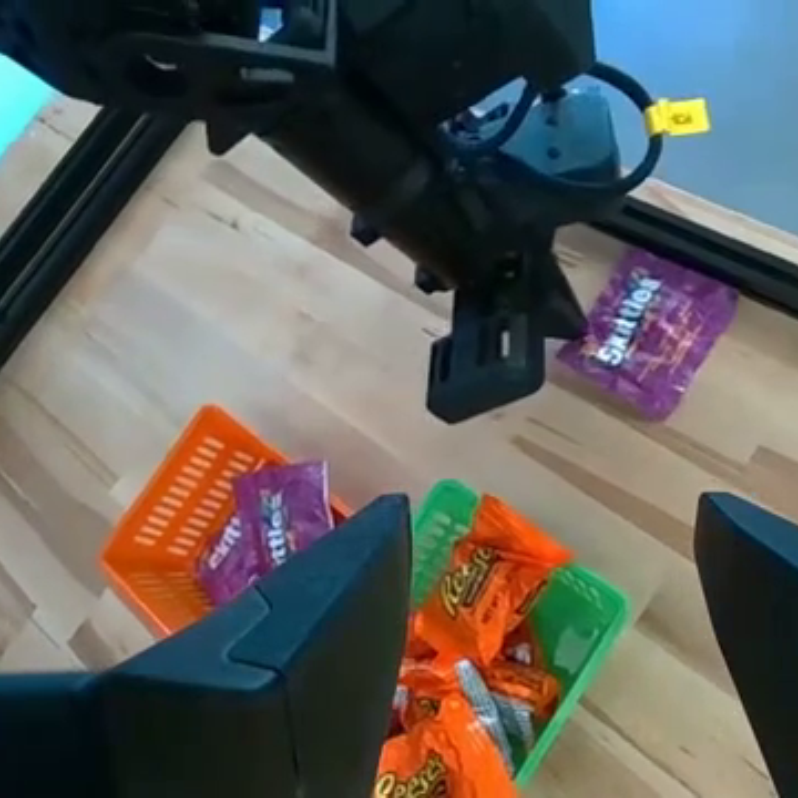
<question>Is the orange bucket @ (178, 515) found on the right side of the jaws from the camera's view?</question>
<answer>No.</answer>
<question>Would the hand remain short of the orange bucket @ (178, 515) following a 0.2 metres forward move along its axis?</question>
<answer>Yes.</answer>
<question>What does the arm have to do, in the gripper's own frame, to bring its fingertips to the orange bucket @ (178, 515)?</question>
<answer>0.208 metres to the left, 0.161 metres down, 0.287 metres forward.</answer>
